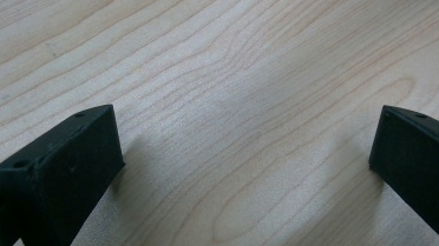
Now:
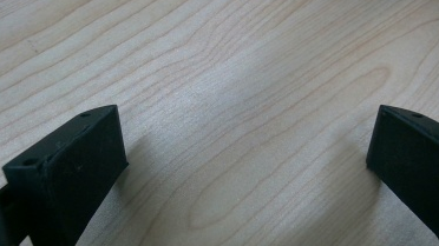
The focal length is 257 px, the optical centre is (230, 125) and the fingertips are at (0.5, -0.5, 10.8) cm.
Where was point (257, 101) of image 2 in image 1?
[281, 110]
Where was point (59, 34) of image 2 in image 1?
[78, 38]
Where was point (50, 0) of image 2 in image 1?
[68, 3]
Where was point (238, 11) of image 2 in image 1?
[260, 17]
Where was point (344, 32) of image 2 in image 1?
[366, 41]
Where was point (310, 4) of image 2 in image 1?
[332, 11]
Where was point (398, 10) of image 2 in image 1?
[421, 19]
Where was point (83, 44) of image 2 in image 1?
[102, 48]
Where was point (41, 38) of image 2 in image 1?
[60, 41]
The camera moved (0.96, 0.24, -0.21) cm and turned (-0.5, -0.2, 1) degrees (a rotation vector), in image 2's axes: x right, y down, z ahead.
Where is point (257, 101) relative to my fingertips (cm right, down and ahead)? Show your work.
In image 1: (281, 110)
Lens distortion: small
Corrected for the turn = (281, 110) rotated by (0.5, 0.2, -1) degrees = (282, 107)
Shift in x = 282 - 257 = 25 px
Pixels from centre = 282 - 230 = 52 px
Depth = (focal length * move right - pixels from centre * move ahead) / shift = (257 * 0.96 - 52 * (-0.21)) / 25 = (246.72 - (-10.92)) / 25 = 257.64 / 25 = 10.3 cm
Right of the camera = (x - centre x) * depth / focal length = (257 - 230) * 10.3 / 257 = 1.1 cm
Down from the camera = (y - centre y) * depth / focal length = (101 - 125) * 10.3 / 257 = -1.0 cm
From the fingertips = (right, down, depth) - fingertips = (1.1, -1.0, 10.3) - (0.5, -0.5, 10.8) = (0.6, -0.5, -0.5) cm
Between the fingers? yes
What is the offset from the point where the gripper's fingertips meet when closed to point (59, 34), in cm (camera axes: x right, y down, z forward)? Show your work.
In image 1: (78, 38)
Lens distortion: small
Corrected for the turn = (78, 38) rotated by (0.5, 0.2, -1) degrees = (77, 38)
Shift in x = 77 - 59 = 18 px
Pixels from centre = 77 - 230 = -153 px
Depth = (focal length * move right - pixels from centre * move ahead) / shift = (257 * 0.96 - (-153) * (-0.21)) / 18 = (246.72 - 32.13) / 18 = 214.59 / 18 = 11.9 cm
Right of the camera = (x - centre x) * depth / focal length = (59 - 230) * 11.9 / 257 = -7.9 cm
Down from the camera = (y - centre y) * depth / focal length = (34 - 125) * 11.9 / 257 = -4.2 cm
From the fingertips = (right, down, depth) - fingertips = (-7.9, -4.2, 11.9) - (0.5, -0.5, 10.8) = (-8.4, -3.7, 1.1) cm
Between the fingers? no
